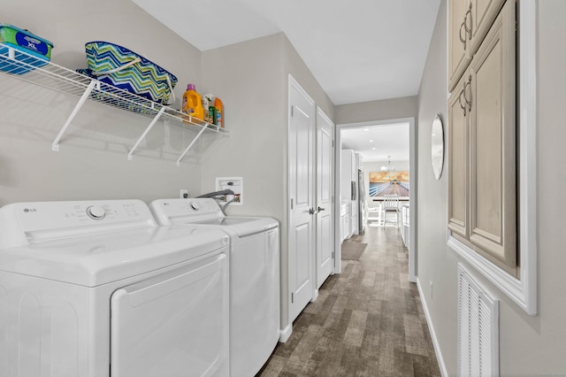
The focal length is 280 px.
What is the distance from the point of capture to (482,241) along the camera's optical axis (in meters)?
0.94

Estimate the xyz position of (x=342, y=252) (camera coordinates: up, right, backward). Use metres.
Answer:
(-1.20, 1.11, -5.17)

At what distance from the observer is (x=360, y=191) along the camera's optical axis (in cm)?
816

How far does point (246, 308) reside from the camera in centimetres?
157

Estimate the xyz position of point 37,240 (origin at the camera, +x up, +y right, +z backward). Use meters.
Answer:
(-0.20, -0.96, -1.09)

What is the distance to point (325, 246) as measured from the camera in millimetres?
3424

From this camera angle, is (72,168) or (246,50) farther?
(246,50)

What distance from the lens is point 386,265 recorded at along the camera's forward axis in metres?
4.29

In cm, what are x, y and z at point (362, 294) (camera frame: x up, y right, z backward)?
(-117, 88, -308)

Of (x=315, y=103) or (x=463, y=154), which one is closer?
(x=463, y=154)

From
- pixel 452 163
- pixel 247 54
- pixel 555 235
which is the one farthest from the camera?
pixel 247 54

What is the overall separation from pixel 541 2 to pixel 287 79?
172 centimetres

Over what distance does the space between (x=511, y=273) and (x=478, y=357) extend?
464 millimetres

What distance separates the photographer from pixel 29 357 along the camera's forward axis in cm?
90

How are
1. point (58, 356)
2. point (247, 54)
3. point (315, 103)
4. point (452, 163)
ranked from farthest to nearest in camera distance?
point (315, 103)
point (247, 54)
point (452, 163)
point (58, 356)

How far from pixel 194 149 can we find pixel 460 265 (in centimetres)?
198

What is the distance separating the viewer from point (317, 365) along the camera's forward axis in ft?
6.06

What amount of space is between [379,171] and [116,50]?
11628 millimetres

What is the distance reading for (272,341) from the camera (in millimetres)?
1922

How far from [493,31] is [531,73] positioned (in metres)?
0.29

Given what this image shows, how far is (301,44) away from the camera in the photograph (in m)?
2.34

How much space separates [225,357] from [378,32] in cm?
243

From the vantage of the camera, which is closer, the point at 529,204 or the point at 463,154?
the point at 529,204
